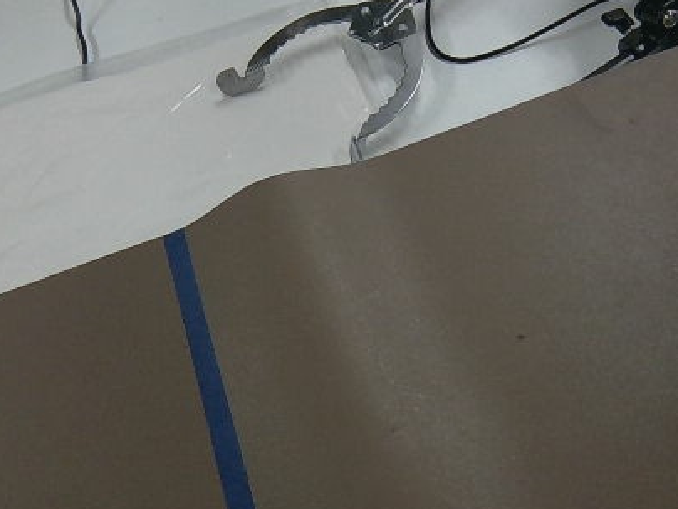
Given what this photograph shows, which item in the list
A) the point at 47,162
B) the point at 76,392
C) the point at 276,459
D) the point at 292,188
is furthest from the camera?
the point at 47,162

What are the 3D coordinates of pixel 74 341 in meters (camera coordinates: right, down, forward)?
(-0.113, 0.038, 0.343)

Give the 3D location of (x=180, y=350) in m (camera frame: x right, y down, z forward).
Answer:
(-0.066, 0.040, 0.329)

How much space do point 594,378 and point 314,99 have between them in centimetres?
33.2

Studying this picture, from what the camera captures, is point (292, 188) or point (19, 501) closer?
point (19, 501)

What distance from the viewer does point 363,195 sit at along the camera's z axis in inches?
14.09

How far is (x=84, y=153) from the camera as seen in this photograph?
565mm

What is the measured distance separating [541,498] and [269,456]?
0.331 feet

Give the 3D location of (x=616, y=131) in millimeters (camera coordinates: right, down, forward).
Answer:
(127, -56, 351)

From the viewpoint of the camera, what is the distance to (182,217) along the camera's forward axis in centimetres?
51.3

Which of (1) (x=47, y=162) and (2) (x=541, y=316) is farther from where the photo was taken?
(1) (x=47, y=162)

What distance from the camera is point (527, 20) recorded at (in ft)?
1.87

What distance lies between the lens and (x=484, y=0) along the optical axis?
1.933 ft

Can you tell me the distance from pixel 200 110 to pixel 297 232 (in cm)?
25.2

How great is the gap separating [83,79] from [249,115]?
0.15 meters

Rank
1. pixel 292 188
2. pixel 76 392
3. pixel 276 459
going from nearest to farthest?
1. pixel 276 459
2. pixel 76 392
3. pixel 292 188

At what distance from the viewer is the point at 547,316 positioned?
30.3 cm

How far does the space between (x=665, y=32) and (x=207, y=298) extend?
0.32 m

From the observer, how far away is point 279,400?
0.31m

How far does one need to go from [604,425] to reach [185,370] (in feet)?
0.55

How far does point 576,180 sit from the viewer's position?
340 millimetres

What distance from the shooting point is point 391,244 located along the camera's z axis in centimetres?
33.9
